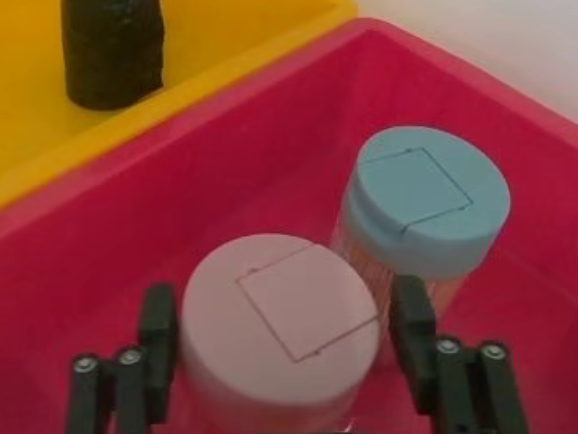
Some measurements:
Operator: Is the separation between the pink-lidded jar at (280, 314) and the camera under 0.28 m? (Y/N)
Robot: Y
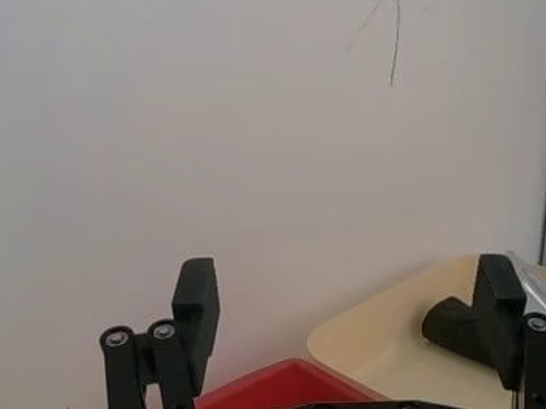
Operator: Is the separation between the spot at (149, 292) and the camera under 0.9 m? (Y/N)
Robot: Y
